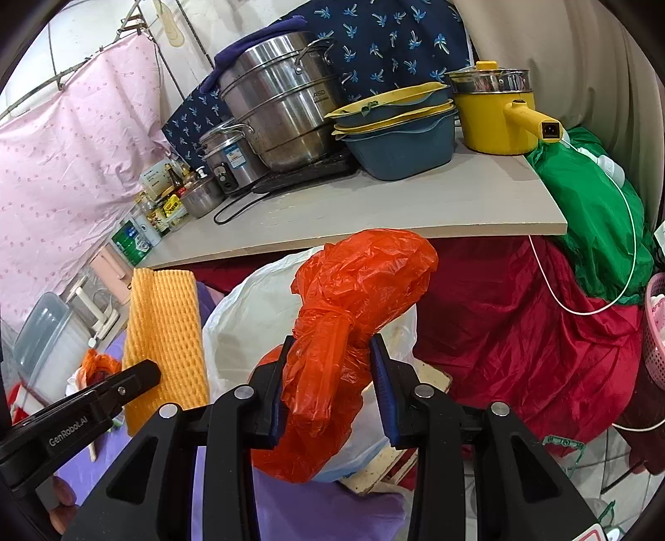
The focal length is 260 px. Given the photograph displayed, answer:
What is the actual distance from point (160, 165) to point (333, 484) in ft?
4.997

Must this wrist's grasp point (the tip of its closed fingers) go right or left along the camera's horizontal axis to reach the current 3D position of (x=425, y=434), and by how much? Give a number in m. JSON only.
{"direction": "right", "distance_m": 0.025}

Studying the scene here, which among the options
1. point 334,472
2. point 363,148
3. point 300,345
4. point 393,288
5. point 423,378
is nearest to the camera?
point 300,345

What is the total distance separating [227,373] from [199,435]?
0.230 metres

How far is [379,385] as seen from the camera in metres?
0.089

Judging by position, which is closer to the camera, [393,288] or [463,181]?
[393,288]

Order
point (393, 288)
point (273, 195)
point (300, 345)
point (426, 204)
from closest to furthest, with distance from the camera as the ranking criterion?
1. point (300, 345)
2. point (393, 288)
3. point (426, 204)
4. point (273, 195)

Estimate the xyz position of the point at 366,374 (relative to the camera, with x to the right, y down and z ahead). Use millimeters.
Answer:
(14, 42, 110)

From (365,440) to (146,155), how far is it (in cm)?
149.9

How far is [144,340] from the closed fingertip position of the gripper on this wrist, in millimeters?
136

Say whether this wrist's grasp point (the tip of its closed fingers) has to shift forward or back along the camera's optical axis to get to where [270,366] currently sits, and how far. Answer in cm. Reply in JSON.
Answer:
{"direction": "back", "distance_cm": 3.5}

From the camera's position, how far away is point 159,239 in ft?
3.262

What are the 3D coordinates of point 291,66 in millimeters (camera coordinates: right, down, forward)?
(-88, -430, 382)

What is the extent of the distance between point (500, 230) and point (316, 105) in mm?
444

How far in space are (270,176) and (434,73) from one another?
523 millimetres

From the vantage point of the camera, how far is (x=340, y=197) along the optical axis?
444 millimetres

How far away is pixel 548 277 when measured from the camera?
14.92 inches

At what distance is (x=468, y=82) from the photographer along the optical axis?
0.304m

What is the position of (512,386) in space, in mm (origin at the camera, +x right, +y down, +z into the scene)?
(429, 257, 473)

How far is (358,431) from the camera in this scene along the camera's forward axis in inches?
8.87

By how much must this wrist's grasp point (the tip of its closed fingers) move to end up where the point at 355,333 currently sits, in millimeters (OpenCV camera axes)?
(8, -13, -19)

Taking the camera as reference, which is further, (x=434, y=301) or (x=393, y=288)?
(x=434, y=301)

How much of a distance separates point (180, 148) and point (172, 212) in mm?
401

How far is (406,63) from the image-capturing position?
498mm

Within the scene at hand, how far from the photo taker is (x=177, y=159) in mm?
1143

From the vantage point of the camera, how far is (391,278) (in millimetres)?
122

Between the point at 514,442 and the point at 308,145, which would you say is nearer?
the point at 514,442
